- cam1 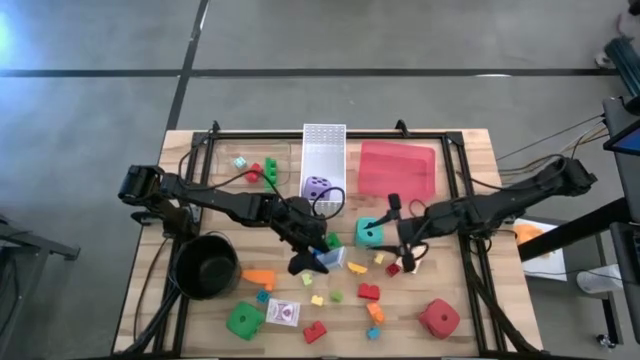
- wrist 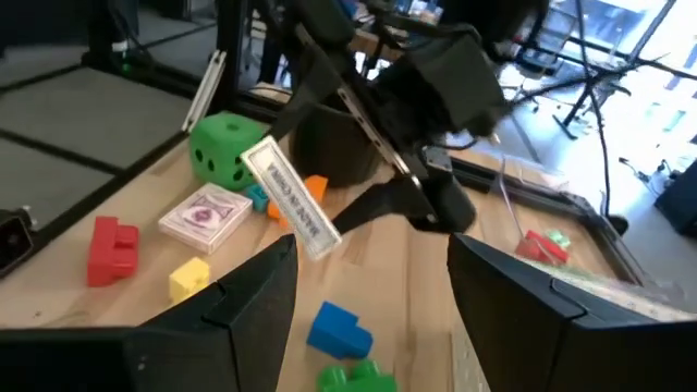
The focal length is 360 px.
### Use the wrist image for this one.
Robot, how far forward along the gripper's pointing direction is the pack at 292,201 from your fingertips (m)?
0.07

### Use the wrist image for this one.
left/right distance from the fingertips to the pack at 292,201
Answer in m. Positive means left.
0.04

